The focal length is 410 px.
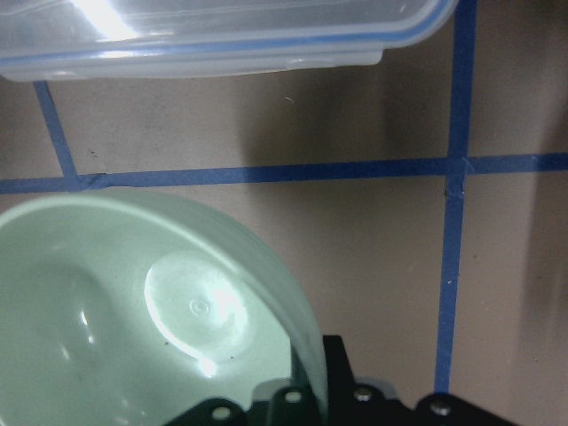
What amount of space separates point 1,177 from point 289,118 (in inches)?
8.01

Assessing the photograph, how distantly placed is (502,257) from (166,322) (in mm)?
193

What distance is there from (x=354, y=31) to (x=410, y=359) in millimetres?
225

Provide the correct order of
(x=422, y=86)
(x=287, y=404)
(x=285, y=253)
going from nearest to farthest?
1. (x=287, y=404)
2. (x=422, y=86)
3. (x=285, y=253)

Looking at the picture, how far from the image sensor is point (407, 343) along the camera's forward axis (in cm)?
27.8

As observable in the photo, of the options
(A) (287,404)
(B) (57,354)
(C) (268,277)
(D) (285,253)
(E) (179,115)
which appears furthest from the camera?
(D) (285,253)

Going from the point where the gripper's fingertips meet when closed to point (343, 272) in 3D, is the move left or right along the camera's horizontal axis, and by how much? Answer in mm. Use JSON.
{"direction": "right", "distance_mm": 25}

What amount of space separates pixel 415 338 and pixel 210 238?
0.187 meters

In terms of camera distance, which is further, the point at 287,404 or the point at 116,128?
the point at 116,128

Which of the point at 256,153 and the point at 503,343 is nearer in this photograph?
the point at 256,153

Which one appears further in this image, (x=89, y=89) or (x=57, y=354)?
(x=89, y=89)

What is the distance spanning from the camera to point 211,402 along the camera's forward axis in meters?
0.108

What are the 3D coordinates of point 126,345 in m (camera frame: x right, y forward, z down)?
(-0.076, 0.197, 0.063)

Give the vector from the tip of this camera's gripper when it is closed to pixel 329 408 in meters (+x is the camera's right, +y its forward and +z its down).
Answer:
(0.000, -0.049, -0.005)

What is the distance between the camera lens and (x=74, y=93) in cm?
24.8

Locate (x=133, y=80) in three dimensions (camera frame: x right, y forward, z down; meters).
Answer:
(-0.088, 0.239, -0.077)

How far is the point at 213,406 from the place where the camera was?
106 mm

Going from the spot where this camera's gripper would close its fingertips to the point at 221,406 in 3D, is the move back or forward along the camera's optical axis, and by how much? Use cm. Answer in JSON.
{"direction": "back", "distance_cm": 5.3}

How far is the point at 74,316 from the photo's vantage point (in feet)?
0.601

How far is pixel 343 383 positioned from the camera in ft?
0.399

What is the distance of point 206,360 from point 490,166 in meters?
0.181

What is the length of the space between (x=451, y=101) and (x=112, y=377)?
21.5 centimetres

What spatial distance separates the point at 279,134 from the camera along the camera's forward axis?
0.237 metres

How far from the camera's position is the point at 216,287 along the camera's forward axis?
195mm

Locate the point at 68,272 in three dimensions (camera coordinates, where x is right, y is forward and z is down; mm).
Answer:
(-92, 176, 25)

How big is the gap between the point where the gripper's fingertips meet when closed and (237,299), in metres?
0.052

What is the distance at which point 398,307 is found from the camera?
26.8 centimetres
